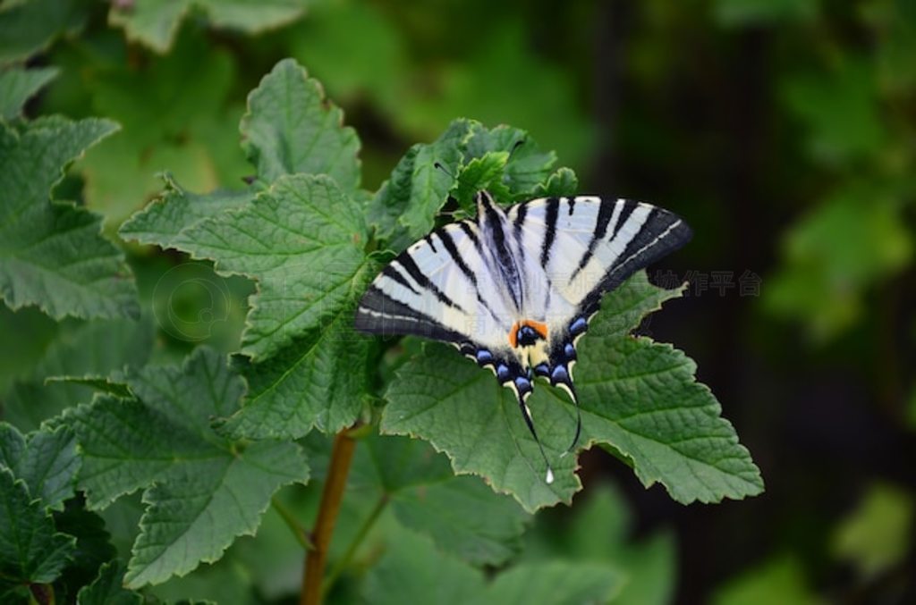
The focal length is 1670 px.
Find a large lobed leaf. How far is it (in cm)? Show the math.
Position in the image: (612, 410)
Edge pixels: (386, 407), (733, 429)
Apparent span = √((733 − 386)² + (429 − 407)²) = 348 px
Physical span ≈ 6.4 cm
Depth = focal length × physical span / apparent span = 1670 × 6.4 / 348 = 30.7 cm
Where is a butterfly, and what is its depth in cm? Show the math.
Position in the image: (520, 285)
Edge pixels: (357, 329), (690, 230)
Apparent span = √((690 − 357)² + (329 − 230)²) = 347 px
Physical span ≈ 6.7 cm
Depth = focal length × physical span / apparent span = 1670 × 6.7 / 347 = 32.2 cm
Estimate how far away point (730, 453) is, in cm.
30.2
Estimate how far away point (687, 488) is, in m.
0.300
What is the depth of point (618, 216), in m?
0.328
